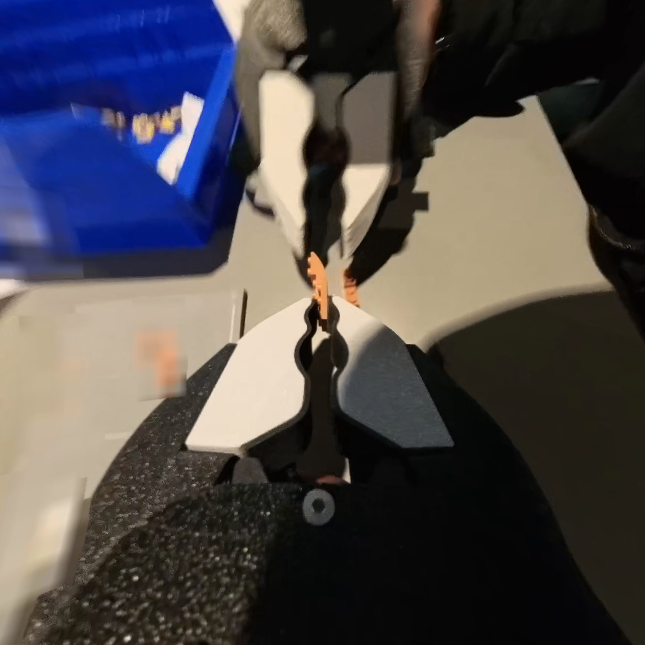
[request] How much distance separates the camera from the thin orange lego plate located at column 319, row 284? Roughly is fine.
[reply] 148 mm.
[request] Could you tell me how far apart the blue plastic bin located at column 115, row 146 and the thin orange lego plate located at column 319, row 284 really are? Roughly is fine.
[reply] 123 mm.
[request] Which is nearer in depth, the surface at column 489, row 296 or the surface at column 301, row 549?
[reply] The surface at column 301, row 549.
